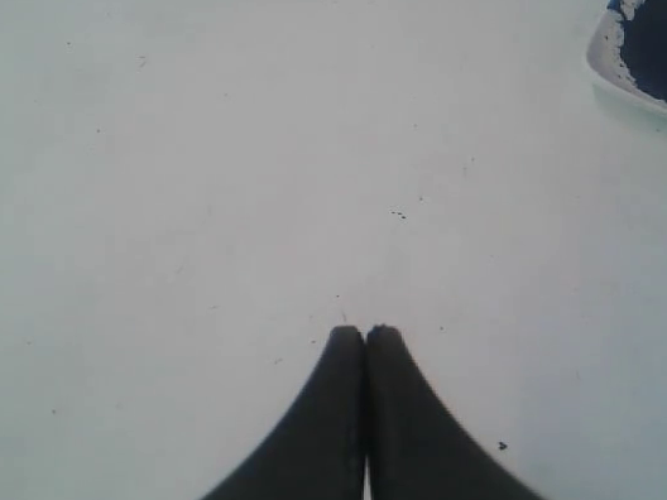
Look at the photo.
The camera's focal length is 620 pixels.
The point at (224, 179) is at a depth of 0.358m.
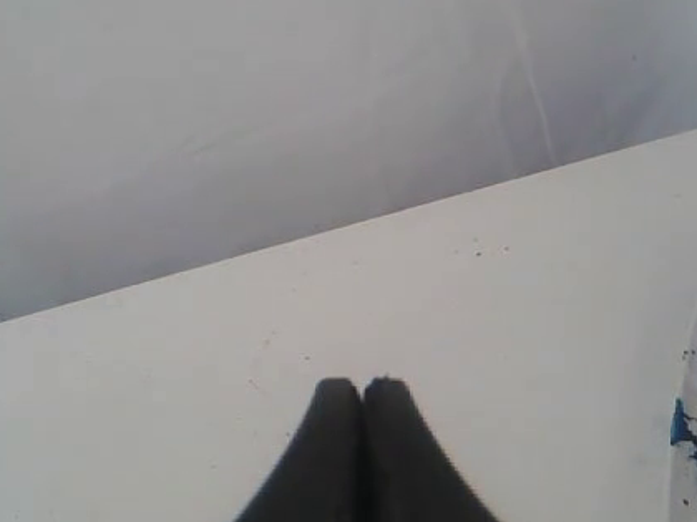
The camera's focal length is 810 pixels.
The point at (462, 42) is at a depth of 0.633m.
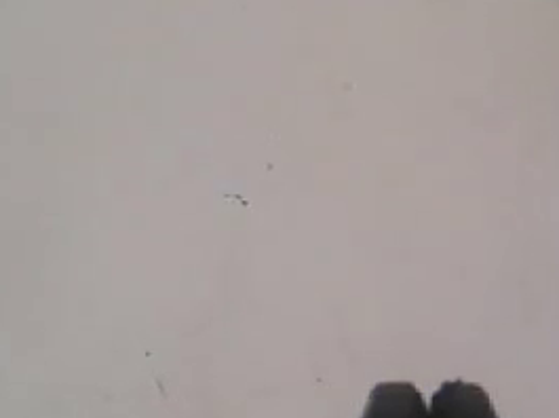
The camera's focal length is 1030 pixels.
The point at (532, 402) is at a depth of 0.273m.
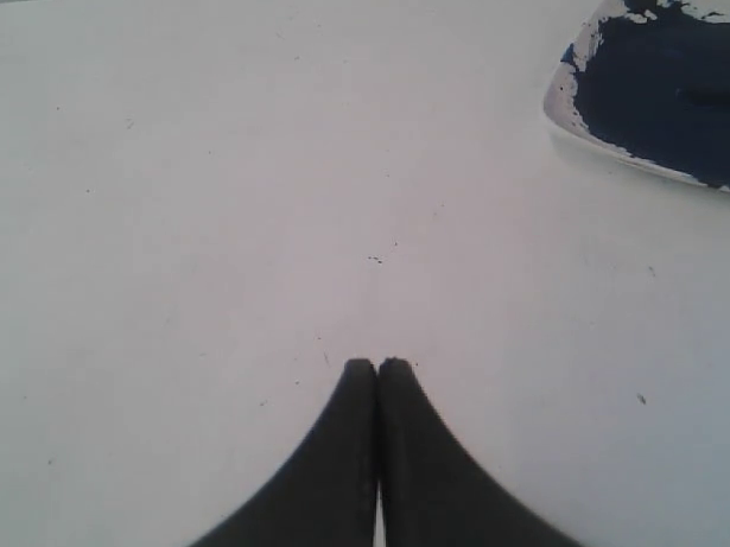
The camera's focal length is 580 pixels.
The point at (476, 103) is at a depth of 0.420m.
